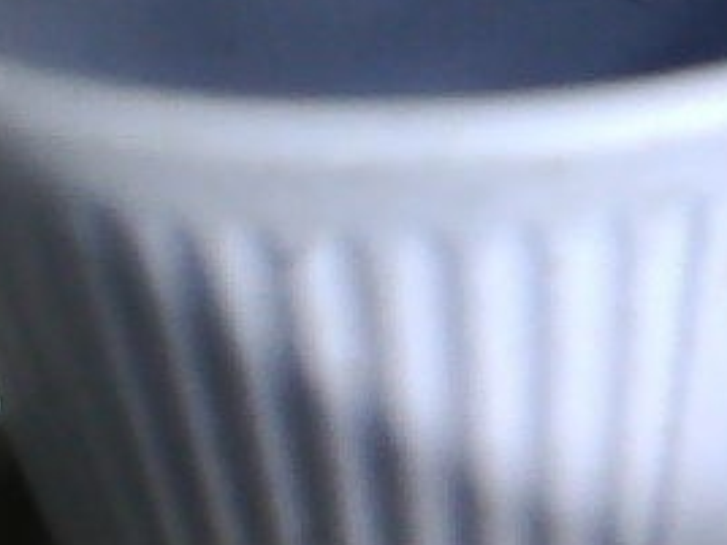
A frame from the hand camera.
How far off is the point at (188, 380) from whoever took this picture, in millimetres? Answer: Estimated at 67mm.
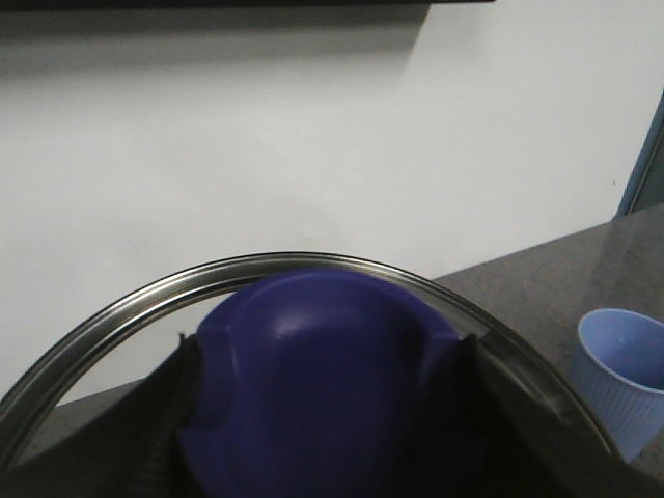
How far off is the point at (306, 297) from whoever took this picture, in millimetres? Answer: Estimated at 118mm.
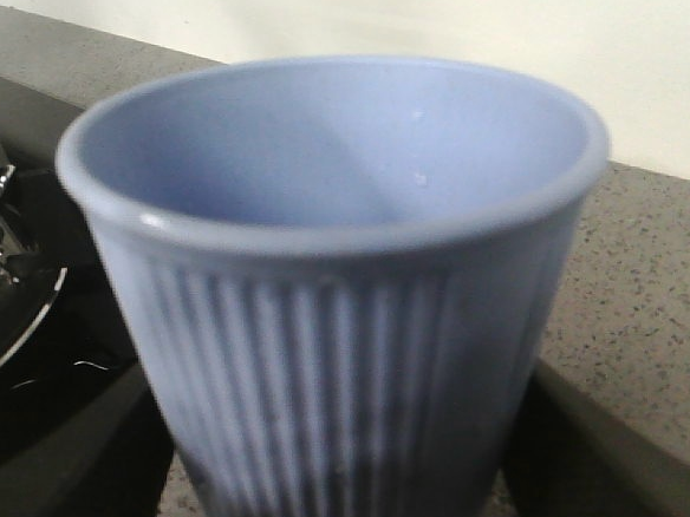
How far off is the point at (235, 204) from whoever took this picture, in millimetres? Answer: Estimated at 119mm.
